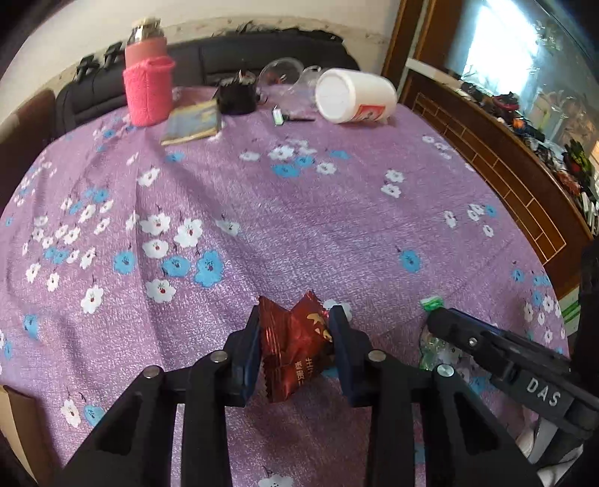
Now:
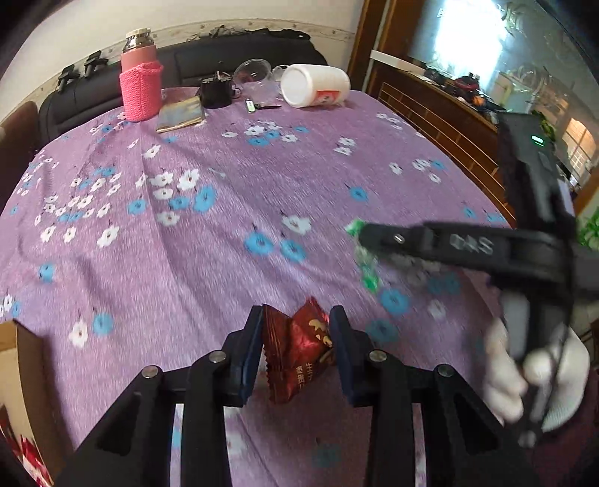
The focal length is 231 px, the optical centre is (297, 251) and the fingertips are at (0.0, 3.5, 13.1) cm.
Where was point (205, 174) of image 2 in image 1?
[210, 231]
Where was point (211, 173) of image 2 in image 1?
[218, 231]
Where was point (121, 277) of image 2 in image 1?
[108, 362]
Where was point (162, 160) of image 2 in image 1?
[159, 194]
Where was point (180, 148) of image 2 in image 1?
[185, 174]
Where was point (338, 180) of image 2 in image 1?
[388, 240]
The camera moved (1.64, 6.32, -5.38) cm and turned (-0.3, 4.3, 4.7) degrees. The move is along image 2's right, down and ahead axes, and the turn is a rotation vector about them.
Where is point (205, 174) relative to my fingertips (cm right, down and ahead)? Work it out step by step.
Same point in image 1: (210, 231)
Lens distortion: too large to triangulate
Depth by eye ≈ 21.1 cm
Right of the camera ≈ -9.4 cm
Down from the camera ≈ -7.8 cm
From the fingertips = (right, down, depth) - fingertips = (-9.4, -7.8, 21.1) - (0.0, 3.5, 13.1) = (-9.4, -11.3, 8.0) cm
If I closed now, would that point be between the fingertips? no
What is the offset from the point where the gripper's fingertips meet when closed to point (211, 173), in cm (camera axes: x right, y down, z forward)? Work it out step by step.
Same point in image 1: (218, 231)
Lens distortion: too large to triangulate
Depth by eye ≈ 21.3 cm
Right of the camera ≈ -8.8 cm
Down from the camera ≈ -7.9 cm
From the fingertips = (right, down, depth) - fingertips = (-8.8, -7.9, 21.3) - (0.0, 3.5, 13.1) = (-8.8, -11.4, 8.2) cm
If I closed now, would that point be between the fingertips? no
